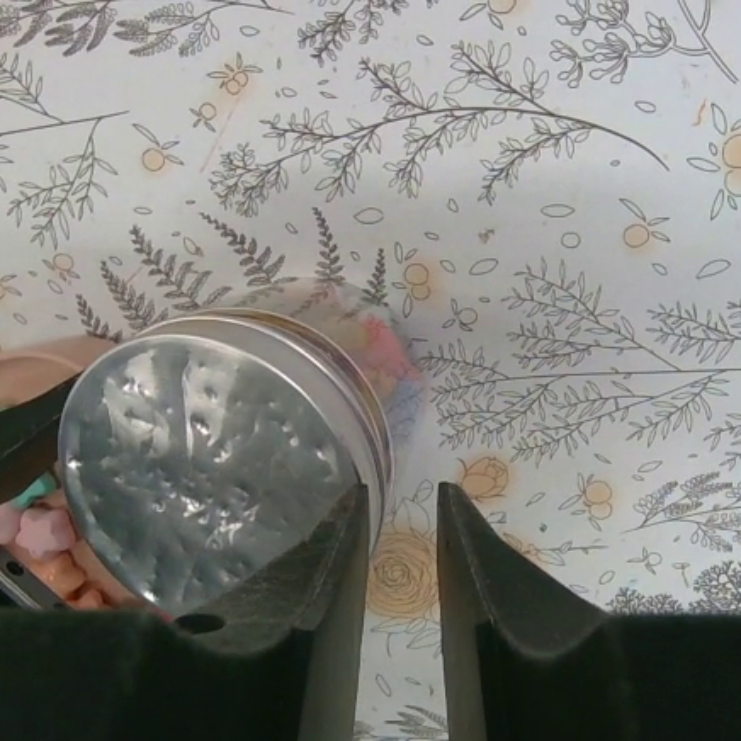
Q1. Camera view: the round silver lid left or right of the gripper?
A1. left

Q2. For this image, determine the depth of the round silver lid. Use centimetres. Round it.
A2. 16 cm

